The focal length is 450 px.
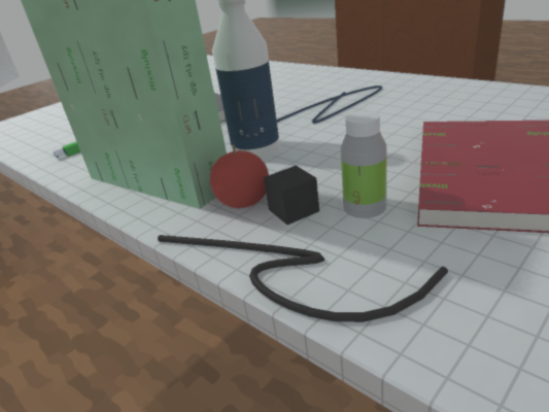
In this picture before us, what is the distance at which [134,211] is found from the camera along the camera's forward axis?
0.494 m

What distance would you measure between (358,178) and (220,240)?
0.138 meters

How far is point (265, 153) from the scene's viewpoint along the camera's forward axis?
0.568 m

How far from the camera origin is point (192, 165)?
0.456 metres

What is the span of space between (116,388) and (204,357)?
0.762 feet

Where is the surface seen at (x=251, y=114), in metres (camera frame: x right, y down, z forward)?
(-0.027, -0.109, 0.539)

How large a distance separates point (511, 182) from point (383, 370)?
0.775ft

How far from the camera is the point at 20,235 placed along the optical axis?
191.1 centimetres

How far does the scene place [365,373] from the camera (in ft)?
0.921

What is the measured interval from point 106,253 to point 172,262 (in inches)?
55.28

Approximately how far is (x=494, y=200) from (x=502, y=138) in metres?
0.137

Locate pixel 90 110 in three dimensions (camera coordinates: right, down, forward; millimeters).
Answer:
(-206, -106, 507)

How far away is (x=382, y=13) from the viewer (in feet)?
6.734

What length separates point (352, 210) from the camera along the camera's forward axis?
1.393ft

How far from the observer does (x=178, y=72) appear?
1.375 feet

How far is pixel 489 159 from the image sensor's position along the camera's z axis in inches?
17.78

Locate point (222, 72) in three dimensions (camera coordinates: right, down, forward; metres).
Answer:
(-0.059, -0.154, 0.522)

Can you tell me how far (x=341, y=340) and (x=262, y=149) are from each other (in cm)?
31.6
